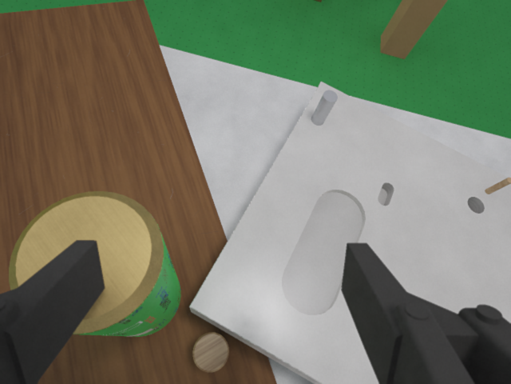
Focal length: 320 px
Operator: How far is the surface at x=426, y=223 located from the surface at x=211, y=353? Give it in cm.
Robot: 18 cm
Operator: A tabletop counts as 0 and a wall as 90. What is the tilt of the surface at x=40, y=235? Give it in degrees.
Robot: 0 degrees
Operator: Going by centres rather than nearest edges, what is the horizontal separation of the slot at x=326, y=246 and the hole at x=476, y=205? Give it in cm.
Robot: 14 cm
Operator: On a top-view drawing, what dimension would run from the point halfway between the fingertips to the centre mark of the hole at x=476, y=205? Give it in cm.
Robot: 22 cm
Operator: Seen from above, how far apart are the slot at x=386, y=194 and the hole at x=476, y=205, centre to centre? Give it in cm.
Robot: 8 cm
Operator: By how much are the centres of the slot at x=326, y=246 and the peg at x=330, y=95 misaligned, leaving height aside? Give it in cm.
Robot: 11 cm
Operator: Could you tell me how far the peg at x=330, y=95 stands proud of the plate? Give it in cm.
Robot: 3 cm
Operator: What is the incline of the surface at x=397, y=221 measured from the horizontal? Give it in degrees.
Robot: 0 degrees
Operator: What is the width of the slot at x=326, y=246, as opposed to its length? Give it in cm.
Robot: 4 cm
